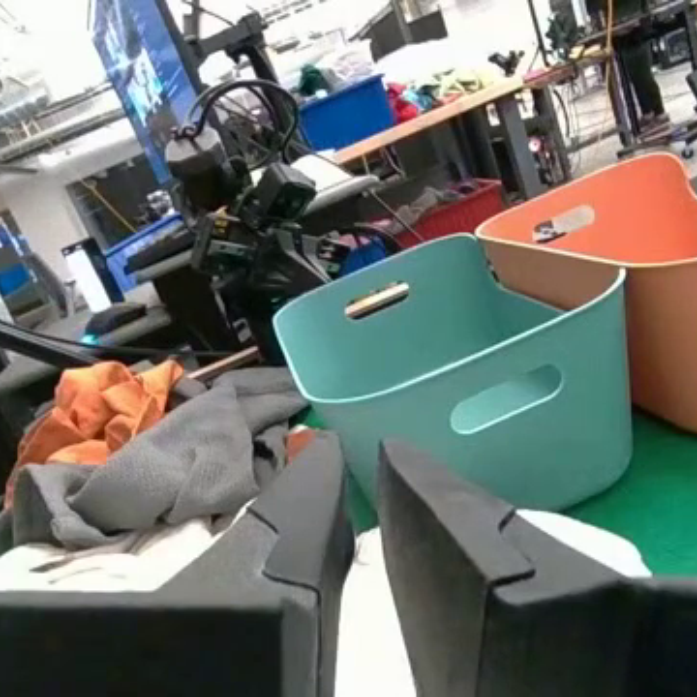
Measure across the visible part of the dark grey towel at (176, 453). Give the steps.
Physical size ≈ 22.7 cm
Edges: (14, 494), (284, 427)
Size in the image = √((284 − 14)² + (494 − 427)²) = 278 px
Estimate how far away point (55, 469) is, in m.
0.465
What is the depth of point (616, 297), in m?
0.323
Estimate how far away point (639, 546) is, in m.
0.319
